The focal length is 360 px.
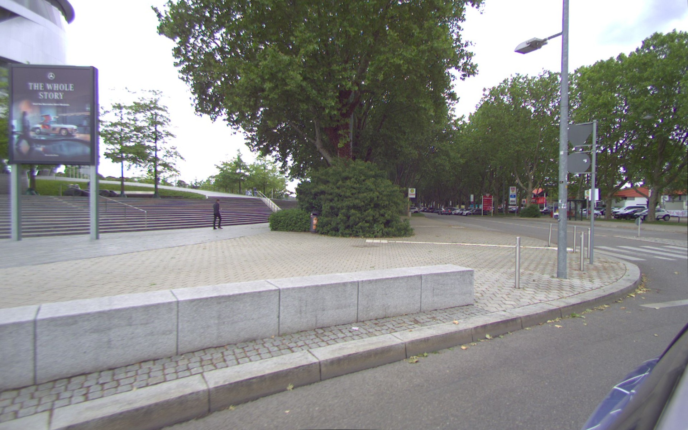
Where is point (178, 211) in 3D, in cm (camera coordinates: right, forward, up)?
(-1243, 2753, -2)

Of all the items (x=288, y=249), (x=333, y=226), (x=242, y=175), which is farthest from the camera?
(x=242, y=175)

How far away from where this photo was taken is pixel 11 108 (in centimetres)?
1332

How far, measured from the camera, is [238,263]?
27.0 feet

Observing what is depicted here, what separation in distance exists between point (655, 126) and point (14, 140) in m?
53.2

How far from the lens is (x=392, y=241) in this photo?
1413 cm

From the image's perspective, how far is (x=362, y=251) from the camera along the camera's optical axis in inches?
428

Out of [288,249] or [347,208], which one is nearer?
[288,249]

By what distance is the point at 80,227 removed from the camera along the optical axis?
61.1ft

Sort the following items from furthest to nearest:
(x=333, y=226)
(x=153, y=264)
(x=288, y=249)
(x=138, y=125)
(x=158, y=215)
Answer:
(x=138, y=125) → (x=158, y=215) → (x=333, y=226) → (x=288, y=249) → (x=153, y=264)

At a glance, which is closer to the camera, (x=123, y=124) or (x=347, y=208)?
(x=347, y=208)

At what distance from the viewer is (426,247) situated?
1253 centimetres

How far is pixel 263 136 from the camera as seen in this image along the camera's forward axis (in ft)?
94.7

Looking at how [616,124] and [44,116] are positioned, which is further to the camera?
[616,124]

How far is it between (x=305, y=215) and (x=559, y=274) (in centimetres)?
1242

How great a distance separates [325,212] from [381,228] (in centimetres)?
276

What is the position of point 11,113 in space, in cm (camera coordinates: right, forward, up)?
(-1227, 1332, 351)

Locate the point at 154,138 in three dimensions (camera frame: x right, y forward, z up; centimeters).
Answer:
(-1897, 3642, 717)

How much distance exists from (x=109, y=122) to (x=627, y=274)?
4304 centimetres

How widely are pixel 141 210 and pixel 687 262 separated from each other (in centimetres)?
2834

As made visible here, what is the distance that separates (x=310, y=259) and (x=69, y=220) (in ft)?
58.3

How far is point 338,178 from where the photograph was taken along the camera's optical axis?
17.4 m

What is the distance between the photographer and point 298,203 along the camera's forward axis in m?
19.0
